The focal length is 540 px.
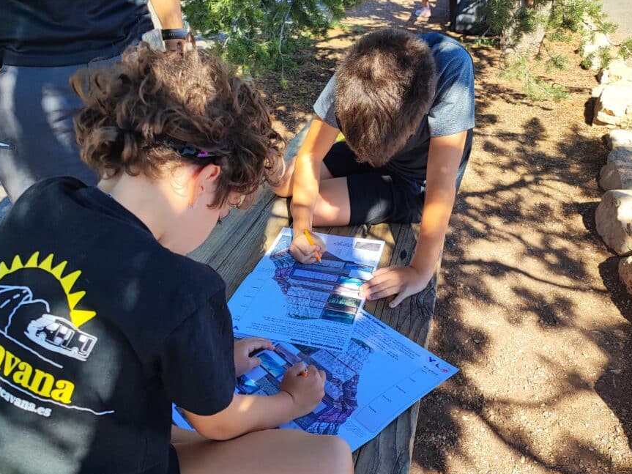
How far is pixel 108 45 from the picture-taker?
1.72 meters

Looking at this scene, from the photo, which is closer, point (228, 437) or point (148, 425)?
point (148, 425)

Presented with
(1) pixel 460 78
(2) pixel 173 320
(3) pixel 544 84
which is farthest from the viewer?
(3) pixel 544 84

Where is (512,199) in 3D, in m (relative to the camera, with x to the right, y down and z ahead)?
(1.21, -0.23, 3.32)

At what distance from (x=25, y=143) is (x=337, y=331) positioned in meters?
1.11

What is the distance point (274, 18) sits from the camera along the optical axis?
3644 mm

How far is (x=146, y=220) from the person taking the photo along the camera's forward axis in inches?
37.3

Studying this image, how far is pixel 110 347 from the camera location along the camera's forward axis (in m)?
0.81

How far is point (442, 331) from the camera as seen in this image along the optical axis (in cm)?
240

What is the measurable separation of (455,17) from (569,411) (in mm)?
5329

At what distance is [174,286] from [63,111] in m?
1.11

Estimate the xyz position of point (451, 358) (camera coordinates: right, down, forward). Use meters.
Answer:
(0.57, 0.51, 2.26)

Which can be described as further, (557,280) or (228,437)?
(557,280)

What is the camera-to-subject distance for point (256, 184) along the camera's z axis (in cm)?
111

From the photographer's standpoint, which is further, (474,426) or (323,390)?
(474,426)

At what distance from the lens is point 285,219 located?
2.06 m

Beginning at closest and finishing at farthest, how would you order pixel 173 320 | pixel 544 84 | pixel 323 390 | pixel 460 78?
pixel 173 320
pixel 323 390
pixel 460 78
pixel 544 84

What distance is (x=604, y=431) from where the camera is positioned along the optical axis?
1.96m

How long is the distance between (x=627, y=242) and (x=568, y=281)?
37 centimetres

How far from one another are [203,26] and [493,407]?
8.42 ft

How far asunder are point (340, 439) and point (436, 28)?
6329mm

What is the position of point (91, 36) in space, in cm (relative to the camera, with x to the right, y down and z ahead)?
(-69, -61, 166)

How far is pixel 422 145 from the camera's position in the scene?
1999mm
